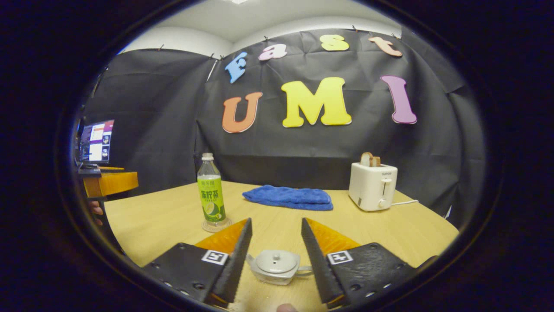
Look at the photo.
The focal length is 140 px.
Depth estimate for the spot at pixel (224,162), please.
90.1 cm.
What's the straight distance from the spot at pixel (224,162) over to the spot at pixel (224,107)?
46.7 cm.
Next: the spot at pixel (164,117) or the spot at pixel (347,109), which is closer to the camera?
The spot at pixel (347,109).
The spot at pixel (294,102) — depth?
70.6 cm.
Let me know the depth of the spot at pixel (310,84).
65.9 cm.
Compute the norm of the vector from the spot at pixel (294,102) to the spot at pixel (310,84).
15.8 cm.
